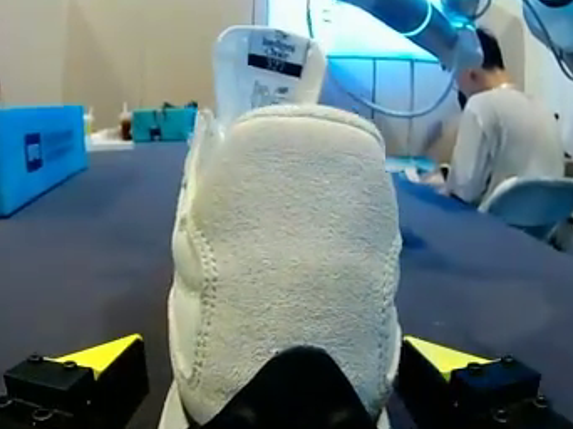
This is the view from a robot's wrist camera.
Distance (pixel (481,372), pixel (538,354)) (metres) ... 0.151
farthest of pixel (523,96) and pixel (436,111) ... pixel (436,111)
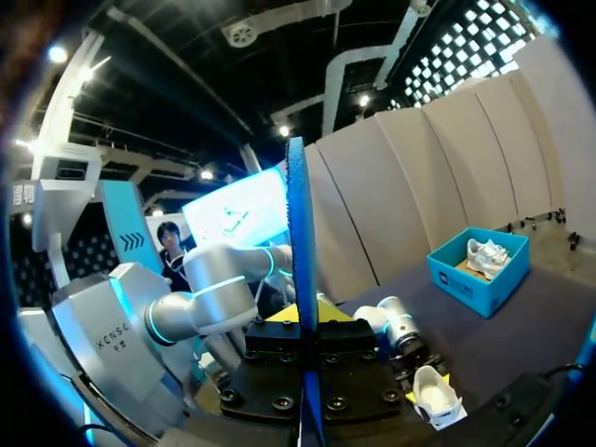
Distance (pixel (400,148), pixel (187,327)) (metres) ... 2.055
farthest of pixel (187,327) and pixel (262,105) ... pixel (262,105)
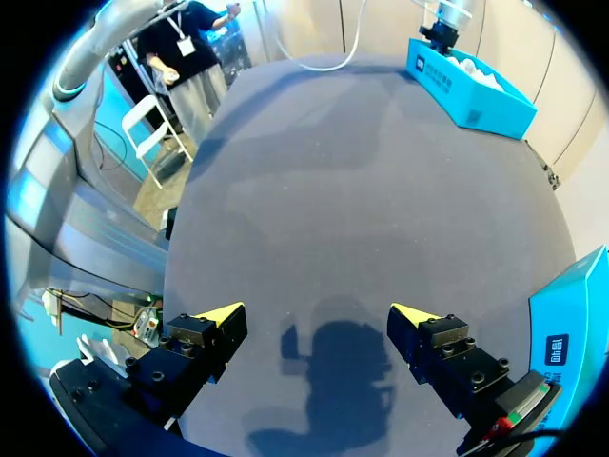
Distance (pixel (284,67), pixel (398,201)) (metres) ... 0.705
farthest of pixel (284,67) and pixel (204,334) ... pixel (284,67)
